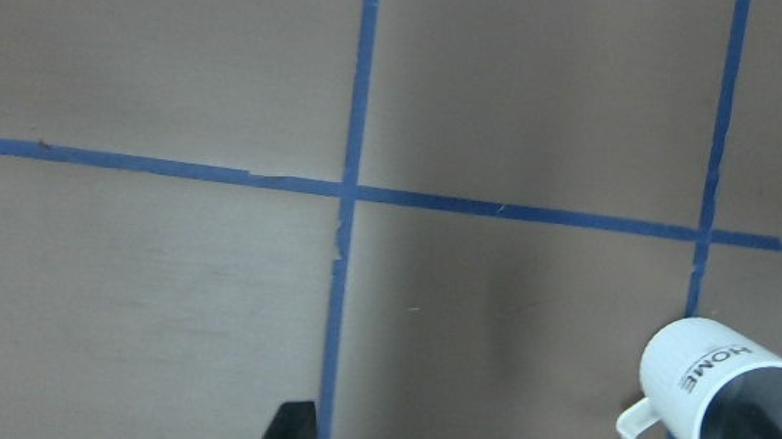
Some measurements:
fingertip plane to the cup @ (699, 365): 222 millimetres.
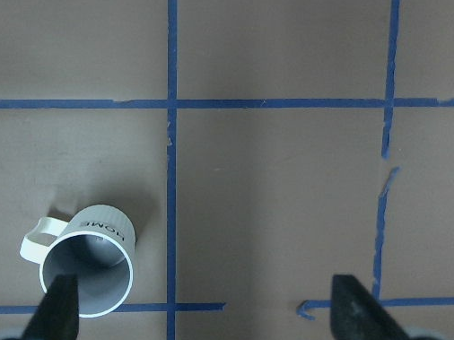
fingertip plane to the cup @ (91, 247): 296 millimetres.
